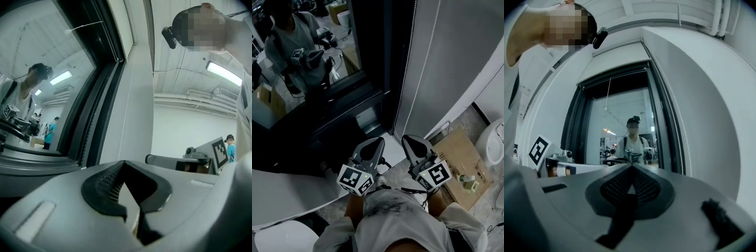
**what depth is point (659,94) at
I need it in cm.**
38.6 cm

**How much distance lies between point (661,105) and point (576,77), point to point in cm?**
83.6 cm

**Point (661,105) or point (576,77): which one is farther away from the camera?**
point (576,77)

